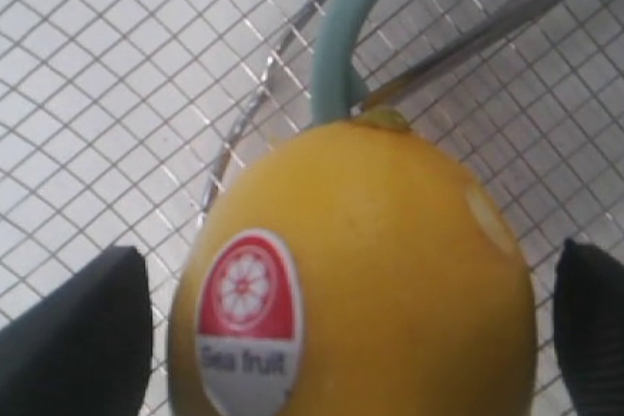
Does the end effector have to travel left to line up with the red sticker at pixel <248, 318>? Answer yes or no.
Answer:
Yes.
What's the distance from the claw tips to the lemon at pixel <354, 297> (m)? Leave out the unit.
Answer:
0.032
